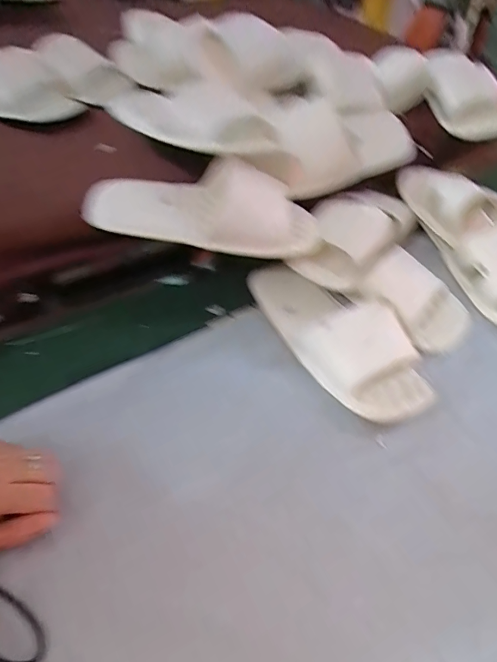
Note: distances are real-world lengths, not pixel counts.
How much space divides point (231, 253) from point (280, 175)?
0.108 meters

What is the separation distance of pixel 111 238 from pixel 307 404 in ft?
0.825

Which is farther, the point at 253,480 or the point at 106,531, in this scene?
the point at 253,480

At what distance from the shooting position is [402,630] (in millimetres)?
311

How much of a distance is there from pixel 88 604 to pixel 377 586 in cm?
21.2

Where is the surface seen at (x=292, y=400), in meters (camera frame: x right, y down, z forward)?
(0.042, 0.066, 0.406)

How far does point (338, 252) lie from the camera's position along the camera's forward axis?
490 millimetres

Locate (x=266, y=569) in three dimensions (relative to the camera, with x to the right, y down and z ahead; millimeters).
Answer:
(14, 182, 327)

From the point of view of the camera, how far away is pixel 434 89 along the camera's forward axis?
630mm

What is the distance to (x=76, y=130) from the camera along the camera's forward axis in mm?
535

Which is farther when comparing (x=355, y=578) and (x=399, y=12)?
(x=399, y=12)

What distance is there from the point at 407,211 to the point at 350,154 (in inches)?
4.16

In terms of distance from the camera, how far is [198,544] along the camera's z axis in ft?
1.092

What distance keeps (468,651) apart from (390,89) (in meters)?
0.635

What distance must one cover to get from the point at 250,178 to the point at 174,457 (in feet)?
0.918

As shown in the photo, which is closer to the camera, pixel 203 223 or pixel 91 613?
pixel 91 613

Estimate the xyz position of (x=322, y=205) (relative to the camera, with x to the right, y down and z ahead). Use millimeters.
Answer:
(89, -152, 516)

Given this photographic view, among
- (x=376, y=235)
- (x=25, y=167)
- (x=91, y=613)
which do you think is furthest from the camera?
(x=25, y=167)

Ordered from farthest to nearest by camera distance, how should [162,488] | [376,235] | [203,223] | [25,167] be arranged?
[25,167] > [376,235] > [203,223] > [162,488]

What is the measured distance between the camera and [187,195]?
0.433 metres

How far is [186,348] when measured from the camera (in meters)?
0.440

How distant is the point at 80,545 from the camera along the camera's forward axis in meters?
0.322

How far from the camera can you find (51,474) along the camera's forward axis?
0.326 meters
